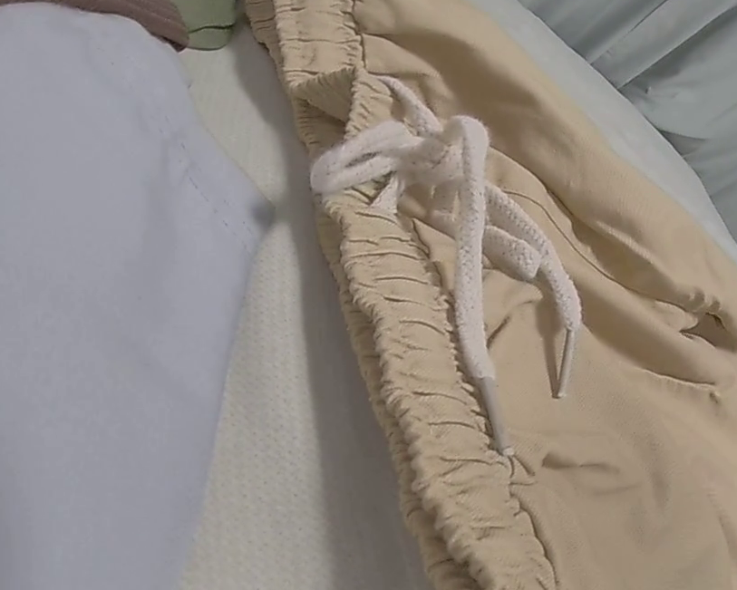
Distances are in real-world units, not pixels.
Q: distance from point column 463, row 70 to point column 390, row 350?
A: About 12.6 centimeters
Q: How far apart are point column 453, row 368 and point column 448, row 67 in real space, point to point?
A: About 12.5 centimeters
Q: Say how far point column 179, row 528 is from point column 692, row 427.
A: About 22.2 centimeters
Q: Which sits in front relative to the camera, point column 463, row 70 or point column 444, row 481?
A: Point column 444, row 481
